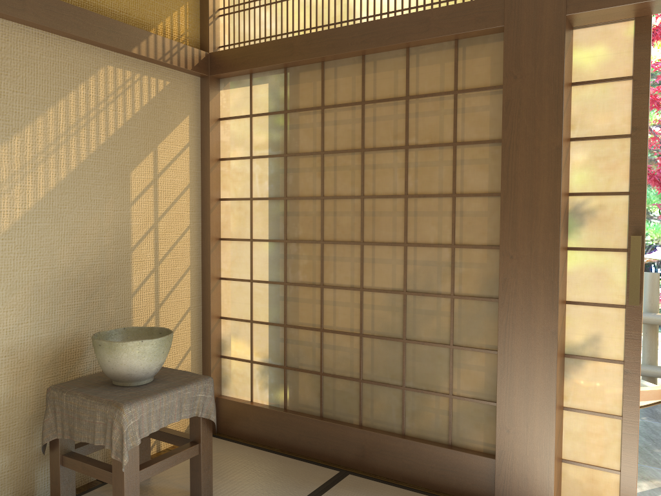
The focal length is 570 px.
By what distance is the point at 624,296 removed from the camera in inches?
99.8

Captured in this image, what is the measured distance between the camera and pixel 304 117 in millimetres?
3253

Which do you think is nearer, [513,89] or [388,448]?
[513,89]

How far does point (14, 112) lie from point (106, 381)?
1.29 metres

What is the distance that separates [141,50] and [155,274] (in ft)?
4.02

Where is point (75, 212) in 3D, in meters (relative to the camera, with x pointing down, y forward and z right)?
(-0.17, 2.84, -1.26)

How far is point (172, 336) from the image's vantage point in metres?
2.67

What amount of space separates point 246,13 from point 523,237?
2.12 m

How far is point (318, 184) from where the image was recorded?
3221 mm

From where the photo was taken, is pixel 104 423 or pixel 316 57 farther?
pixel 316 57

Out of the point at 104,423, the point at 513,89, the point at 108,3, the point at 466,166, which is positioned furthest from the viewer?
the point at 108,3

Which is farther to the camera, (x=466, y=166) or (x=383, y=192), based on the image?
(x=383, y=192)

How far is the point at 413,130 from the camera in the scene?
2909 mm

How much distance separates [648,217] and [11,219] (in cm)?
779

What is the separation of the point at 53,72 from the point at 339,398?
7.27ft

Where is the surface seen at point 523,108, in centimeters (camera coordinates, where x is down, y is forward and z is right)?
(-62, 253, 85)

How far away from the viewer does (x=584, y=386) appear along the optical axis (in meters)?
2.64

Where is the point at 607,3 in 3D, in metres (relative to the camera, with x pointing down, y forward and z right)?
(-1.00, 2.35, 1.14)

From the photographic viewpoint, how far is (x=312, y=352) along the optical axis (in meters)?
3.29

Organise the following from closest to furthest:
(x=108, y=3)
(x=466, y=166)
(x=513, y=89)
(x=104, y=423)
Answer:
(x=104, y=423), (x=513, y=89), (x=466, y=166), (x=108, y=3)

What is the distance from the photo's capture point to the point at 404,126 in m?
2.93

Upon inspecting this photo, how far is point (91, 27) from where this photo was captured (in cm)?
280

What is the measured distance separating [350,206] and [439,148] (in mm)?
581
